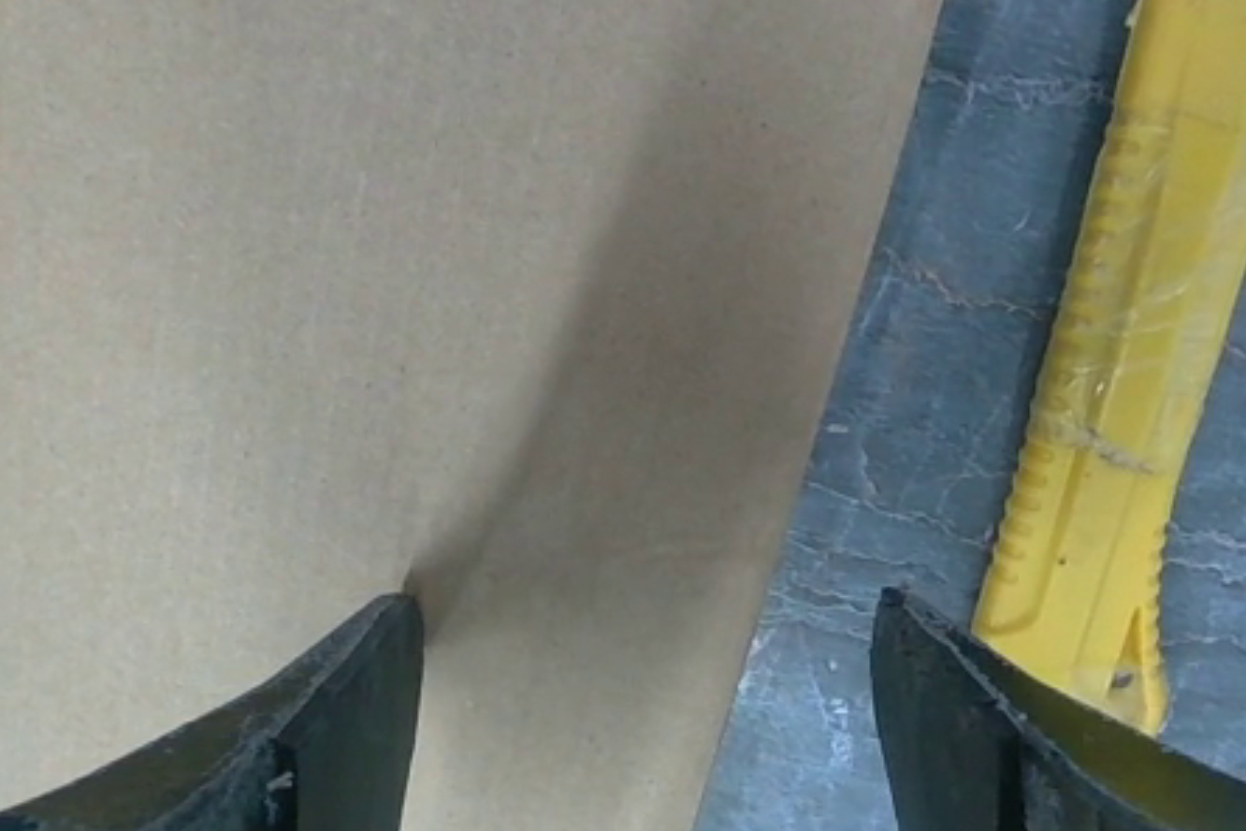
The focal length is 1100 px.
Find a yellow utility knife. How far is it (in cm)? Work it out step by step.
Location: (1208, 113)
Edge pixels: (1080, 233), (1244, 271)
Apparent span = √((1244 - 1080)² + (271 - 233)²) = 168 px
True span ≈ 2.2 cm
Distance = focal length × true span / apparent span = 1100 × 2.2 / 168 = 14.4 cm
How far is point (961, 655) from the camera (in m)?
0.121
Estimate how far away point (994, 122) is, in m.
0.155
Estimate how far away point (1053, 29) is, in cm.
15.0
